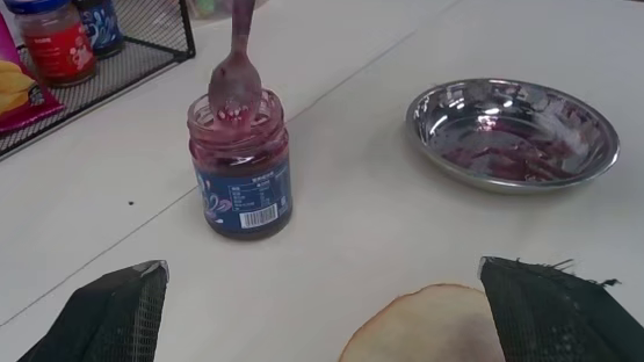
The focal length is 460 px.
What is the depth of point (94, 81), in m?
0.452
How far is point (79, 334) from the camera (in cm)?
6.7
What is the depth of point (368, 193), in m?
0.313
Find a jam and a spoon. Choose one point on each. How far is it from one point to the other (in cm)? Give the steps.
Jam: at (243, 168), depth ~ 24.6 cm
Spoon: at (234, 89), depth ~ 24.1 cm
Gap in the image plane ~ 4.1 cm
Depth gap = 24.6 - 24.1 = 0.5 cm
Straight-line distance = sqrt(gap in the image plane**2 + depth gap**2) = sqrt(4.1**2 + 0.5**2) = 4.1 cm
